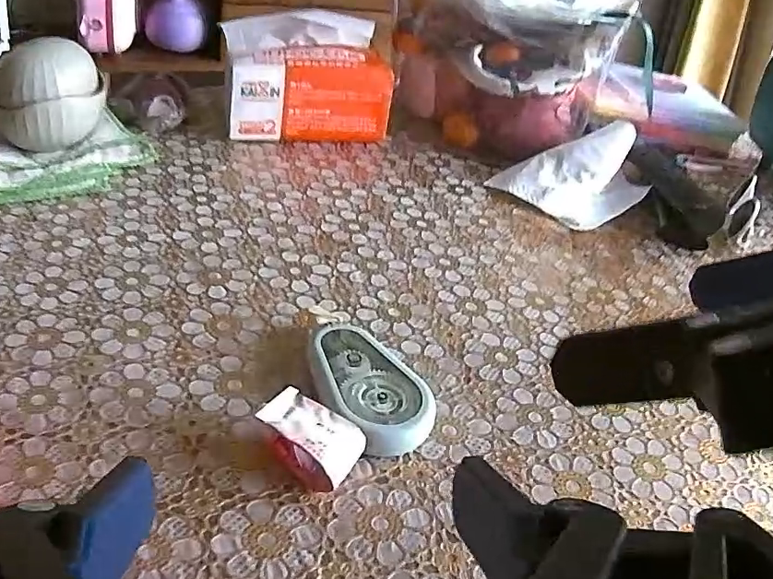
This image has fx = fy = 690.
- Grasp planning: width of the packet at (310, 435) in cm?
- Roughly 3.1 centimetres.
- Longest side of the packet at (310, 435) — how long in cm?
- Roughly 4.6 centimetres.
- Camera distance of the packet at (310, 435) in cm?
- Roughly 28.3 centimetres.
